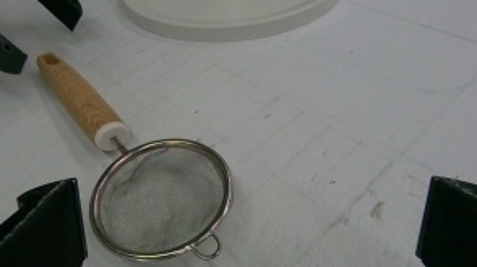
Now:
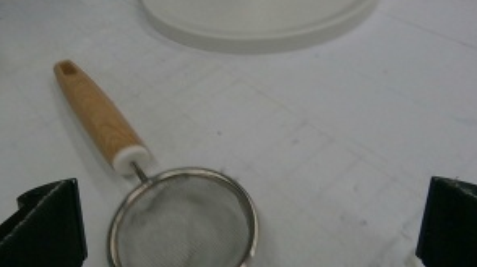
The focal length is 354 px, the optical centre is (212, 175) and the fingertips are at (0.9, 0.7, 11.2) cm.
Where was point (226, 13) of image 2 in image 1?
[201, 6]
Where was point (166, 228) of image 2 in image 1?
[147, 196]
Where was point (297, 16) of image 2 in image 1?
[269, 6]
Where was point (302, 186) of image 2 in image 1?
[274, 153]
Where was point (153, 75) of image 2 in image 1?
[133, 64]
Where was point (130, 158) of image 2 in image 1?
[110, 133]
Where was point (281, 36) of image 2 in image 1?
[253, 23]
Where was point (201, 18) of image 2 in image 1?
[178, 11]
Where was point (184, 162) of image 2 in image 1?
[162, 136]
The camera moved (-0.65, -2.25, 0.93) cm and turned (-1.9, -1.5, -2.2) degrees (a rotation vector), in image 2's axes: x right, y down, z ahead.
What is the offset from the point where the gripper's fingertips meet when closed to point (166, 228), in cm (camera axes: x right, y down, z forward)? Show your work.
Same point in image 1: (147, 196)
Lens distortion: small
With the camera's turn undone = (147, 196) rotated by (1.9, 1.5, 2.2) degrees = (156, 182)
Parallax in y = 182 - 228 = -46 px
Pixels from centre = 182 - 175 = 7 px
Depth = (focal length * move down - pixels from centre * move ahead) / parallax = (354 * (-2.25) - 7 * 0.93) / (-46) = (-796.5 - 6.51) / (-46) = -803.01 / (-46) = 17.5 cm
Right of the camera = (x - centre x) * depth / focal length = (166 - 212) * 17.5 / 354 = -2.3 cm
Down from the camera = (y - centre y) * depth / focal length = (228 - 175) * 17.5 / 354 = 2.6 cm
From the fingertips = (right, down, depth) - fingertips = (-2.3, 2.6, 17.5) - (0.9, 0.7, 11.2) = (-3.2, 1.9, 6.3) cm
Between the fingers? no
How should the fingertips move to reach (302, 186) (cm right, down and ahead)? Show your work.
Same point in image 1: (274, 153)
Lens distortion: small
With the camera's turn undone = (274, 153) rotated by (1.9, 1.5, 2.2) degrees = (285, 144)
Parallax in y = 144 - 186 = -42 px
Pixels from centre = 144 - 175 = -31 px
Depth = (focal length * move down - pixels from centre * move ahead) / parallax = (354 * (-2.25) - (-31) * 0.93) / (-42) = (-796.5 - (-28.83)) / (-42) = -767.67 / (-42) = 18.3 cm
Right of the camera = (x - centre x) * depth / focal length = (302 - 212) * 18.3 / 354 = 4.7 cm
Down from the camera = (y - centre y) * depth / focal length = (186 - 175) * 18.3 / 354 = 0.6 cm
From the fingertips = (right, down, depth) - fingertips = (4.7, 0.6, 18.3) - (0.9, 0.7, 11.2) = (3.8, -0.1, 7.1) cm
Between the fingers? no
